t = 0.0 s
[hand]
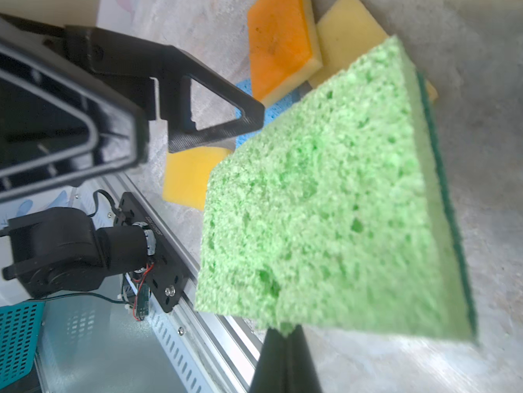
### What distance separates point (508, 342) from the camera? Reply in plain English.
That's 160 millimetres.

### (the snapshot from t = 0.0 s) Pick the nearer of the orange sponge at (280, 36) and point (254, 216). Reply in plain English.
The nearer one is point (254, 216).

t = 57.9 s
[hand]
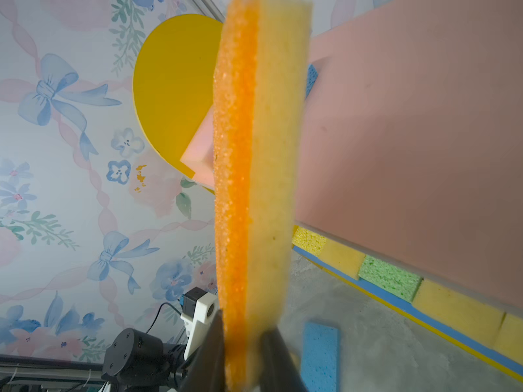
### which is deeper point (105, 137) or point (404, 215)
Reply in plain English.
Looks like point (105, 137).

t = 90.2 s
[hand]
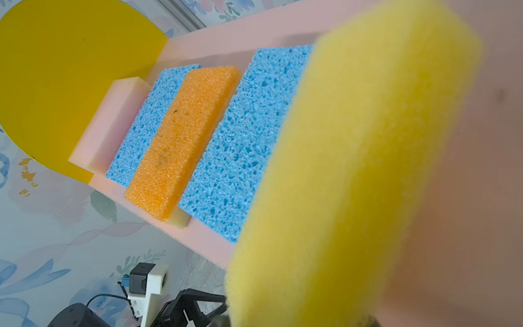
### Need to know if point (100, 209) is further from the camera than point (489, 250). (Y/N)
Y

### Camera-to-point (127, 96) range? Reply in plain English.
Maybe 318 millimetres.

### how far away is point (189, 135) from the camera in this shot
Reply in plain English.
Estimated at 221 millimetres.

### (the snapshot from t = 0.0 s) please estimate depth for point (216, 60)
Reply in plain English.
About 340 millimetres from the camera.

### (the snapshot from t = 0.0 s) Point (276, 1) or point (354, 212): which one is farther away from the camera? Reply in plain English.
point (276, 1)

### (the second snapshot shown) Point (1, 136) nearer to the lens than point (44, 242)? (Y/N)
Y

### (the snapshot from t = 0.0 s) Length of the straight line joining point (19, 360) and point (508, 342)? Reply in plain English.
About 914 millimetres, straight-line.

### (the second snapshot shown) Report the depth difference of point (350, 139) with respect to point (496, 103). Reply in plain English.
Point (350, 139) sits 45 millimetres further back.

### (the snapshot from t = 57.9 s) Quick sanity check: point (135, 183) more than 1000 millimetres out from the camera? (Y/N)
N

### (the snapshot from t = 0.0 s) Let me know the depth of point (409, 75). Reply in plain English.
About 62 millimetres from the camera.

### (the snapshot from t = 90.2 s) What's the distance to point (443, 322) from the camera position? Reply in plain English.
95 millimetres or so.

